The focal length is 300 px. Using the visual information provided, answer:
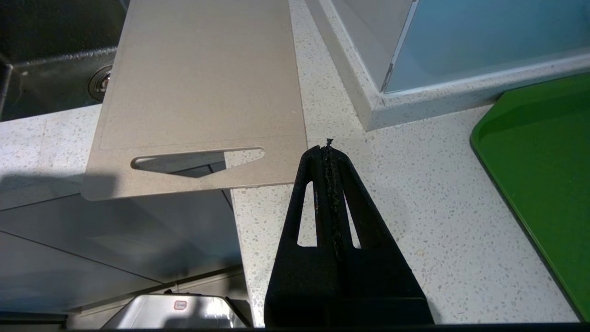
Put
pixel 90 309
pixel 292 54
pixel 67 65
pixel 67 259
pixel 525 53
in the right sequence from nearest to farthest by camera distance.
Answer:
pixel 525 53, pixel 292 54, pixel 67 259, pixel 67 65, pixel 90 309

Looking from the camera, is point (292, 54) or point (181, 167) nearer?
point (181, 167)

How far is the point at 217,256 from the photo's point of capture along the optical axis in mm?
851

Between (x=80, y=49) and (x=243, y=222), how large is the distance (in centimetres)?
69.2

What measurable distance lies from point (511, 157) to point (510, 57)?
0.367ft

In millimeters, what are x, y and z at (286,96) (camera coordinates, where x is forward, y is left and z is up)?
(375, 12, 91)

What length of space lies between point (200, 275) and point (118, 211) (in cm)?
67.9

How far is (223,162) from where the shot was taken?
1.136 feet

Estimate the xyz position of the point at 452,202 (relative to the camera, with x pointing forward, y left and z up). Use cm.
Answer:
(31.2, -16.6, -3.6)

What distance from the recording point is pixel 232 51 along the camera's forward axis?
412 mm

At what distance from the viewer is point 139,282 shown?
0.875 meters

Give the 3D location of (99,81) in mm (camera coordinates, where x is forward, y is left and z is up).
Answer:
(665, 447, 198)

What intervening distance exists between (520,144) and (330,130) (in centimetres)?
22.7

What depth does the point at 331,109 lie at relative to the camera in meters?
0.369

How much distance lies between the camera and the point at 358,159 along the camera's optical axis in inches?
13.26

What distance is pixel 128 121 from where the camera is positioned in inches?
14.08

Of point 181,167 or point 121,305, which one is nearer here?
point 181,167

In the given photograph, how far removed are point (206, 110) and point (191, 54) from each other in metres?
0.103

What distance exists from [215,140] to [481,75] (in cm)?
31.9

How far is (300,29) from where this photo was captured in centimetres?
43.6

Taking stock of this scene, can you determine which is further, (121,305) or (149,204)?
(121,305)

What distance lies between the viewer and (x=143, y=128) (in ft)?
1.156

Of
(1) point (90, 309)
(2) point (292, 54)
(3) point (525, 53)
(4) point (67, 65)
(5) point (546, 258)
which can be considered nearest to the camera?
(5) point (546, 258)
